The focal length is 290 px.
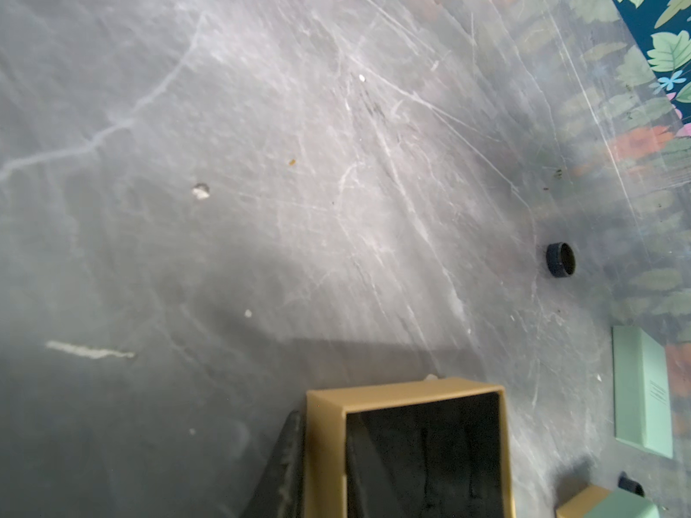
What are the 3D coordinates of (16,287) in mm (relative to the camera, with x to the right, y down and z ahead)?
(-79, 6, 65)

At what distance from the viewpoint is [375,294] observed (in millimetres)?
122

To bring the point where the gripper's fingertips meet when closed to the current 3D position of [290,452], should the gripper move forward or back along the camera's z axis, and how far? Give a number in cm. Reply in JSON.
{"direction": "back", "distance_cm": 1.9}

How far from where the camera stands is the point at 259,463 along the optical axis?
8.8 centimetres

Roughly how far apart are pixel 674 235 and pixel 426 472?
1.547ft

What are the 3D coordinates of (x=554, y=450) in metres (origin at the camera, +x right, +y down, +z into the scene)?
(0.117, 0.102, 0.173)

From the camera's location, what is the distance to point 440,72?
171 mm

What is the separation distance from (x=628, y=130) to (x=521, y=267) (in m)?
0.305

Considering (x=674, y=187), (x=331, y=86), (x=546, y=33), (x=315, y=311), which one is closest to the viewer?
(x=315, y=311)

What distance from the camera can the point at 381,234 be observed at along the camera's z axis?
5.04 inches

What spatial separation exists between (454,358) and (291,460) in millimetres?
93

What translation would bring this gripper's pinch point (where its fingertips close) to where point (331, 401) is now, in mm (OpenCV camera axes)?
(1, -10, -7)

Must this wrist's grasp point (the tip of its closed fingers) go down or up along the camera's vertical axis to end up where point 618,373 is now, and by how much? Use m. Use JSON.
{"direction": "down", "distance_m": 0.029}

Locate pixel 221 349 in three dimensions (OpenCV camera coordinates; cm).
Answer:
(-3.8, 2.6, 8.7)

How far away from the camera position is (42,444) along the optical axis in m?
0.063

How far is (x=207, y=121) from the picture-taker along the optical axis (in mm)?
95

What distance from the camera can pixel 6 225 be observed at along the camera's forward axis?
65 millimetres

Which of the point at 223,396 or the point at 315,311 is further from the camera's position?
the point at 315,311

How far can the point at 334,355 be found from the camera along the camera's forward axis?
0.107m

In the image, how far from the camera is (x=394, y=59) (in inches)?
5.97

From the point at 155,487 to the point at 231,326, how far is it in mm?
42

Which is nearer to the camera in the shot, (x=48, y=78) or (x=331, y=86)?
(x=48, y=78)

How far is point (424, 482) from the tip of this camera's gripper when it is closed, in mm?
52

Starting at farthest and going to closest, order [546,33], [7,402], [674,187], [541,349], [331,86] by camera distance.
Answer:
[674,187] → [546,33] → [541,349] → [331,86] → [7,402]

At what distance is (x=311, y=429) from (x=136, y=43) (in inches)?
4.96

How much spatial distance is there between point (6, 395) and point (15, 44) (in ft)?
0.272

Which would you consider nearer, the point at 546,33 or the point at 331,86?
the point at 331,86
